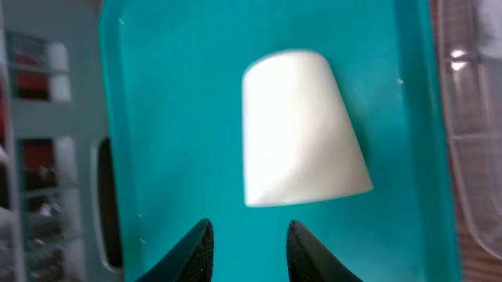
TCP approach distance the white cup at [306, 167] ... 5 centimetres.
L/R of the white cup w.r.t. gripper ... Right.
